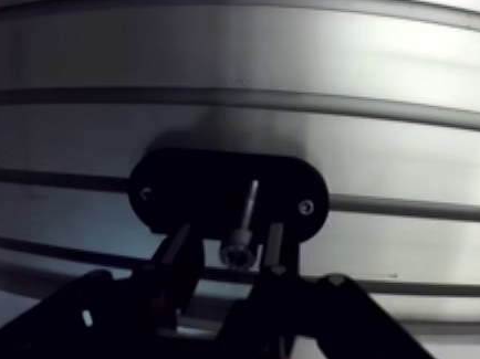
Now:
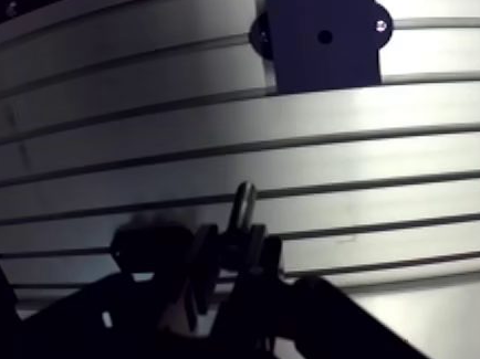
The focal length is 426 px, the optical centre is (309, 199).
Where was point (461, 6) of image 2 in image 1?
out of view
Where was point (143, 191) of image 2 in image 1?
[243, 62]
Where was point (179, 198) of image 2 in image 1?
[321, 91]
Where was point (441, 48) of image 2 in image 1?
out of view
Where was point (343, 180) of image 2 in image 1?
out of view
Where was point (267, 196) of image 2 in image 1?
out of view
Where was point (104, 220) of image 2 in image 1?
[132, 115]
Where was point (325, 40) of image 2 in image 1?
out of view
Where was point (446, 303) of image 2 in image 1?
out of view
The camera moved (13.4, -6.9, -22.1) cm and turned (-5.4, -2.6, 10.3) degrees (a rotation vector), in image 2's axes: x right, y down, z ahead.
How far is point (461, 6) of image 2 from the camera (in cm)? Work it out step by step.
Same point in image 1: out of view, so can't triangulate
Depth ≈ 32.5 cm
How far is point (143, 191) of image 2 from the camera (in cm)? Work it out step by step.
Same point in image 1: (243, 62)
Lens distortion: too large to triangulate
Depth ≈ 40.8 cm
